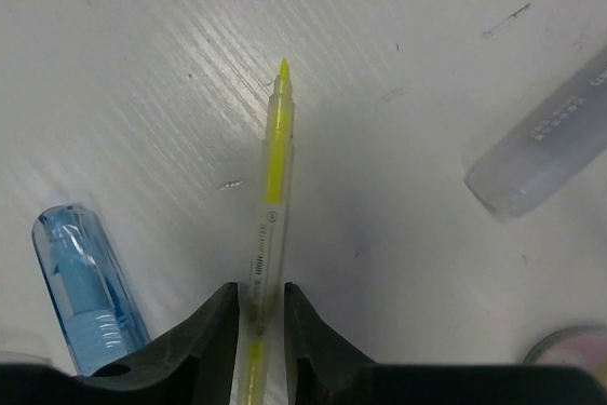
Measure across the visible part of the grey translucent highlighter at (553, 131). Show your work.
Real size ≈ 2.3 cm
Edges: (534, 109), (584, 165)
Size in pixels = sqrt((584 - 534)^2 + (165 - 109)^2) = 75 px
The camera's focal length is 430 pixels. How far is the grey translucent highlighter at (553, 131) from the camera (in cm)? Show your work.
Distance from the camera = focal length * real size / size in pixels = 430 * 2.3 / 75 = 13.2 cm
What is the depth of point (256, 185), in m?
0.143
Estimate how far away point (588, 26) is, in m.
0.130
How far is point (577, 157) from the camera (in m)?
0.130
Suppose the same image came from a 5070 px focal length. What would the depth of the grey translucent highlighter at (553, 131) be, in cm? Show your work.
Distance from the camera = focal length * real size / size in pixels = 5070 * 2.3 / 75 = 155.5 cm
